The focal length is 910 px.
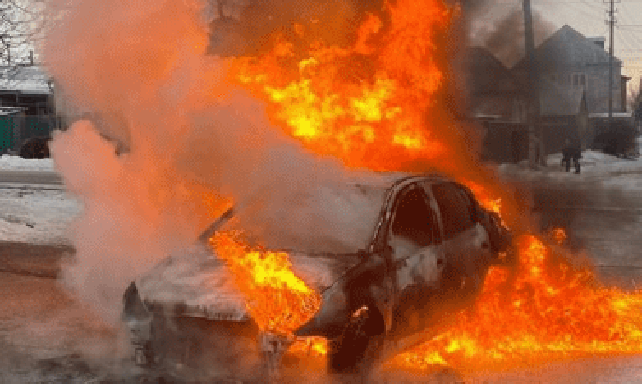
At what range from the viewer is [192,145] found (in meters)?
7.76

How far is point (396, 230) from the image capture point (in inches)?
254

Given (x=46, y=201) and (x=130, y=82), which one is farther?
(x=46, y=201)

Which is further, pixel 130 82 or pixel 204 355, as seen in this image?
pixel 130 82

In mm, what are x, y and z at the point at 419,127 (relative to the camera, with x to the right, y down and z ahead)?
(1070, -706, 9782)

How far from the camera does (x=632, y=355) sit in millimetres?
6792

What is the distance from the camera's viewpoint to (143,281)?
5.96 meters

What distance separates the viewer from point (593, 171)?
24486 mm

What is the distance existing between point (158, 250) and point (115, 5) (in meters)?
2.95

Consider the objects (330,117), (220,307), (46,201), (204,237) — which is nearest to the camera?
(220,307)

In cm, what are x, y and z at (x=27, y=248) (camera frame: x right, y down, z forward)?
(-379, 73, 1186)

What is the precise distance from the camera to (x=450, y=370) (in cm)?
632

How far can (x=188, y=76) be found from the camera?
8.61m

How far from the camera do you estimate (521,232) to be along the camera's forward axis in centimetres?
921

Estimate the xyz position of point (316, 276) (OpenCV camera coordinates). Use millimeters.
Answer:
(-29, 532, 5744)

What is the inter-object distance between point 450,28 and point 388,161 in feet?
9.01

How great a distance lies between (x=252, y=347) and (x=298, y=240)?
1015mm

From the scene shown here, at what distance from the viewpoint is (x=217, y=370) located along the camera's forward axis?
5.57 m

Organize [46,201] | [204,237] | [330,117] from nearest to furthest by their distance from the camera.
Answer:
[204,237], [330,117], [46,201]

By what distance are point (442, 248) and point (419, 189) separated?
49 centimetres

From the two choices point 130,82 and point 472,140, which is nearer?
point 130,82

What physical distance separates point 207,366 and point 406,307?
1.44m

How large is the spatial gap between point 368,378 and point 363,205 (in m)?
1.25
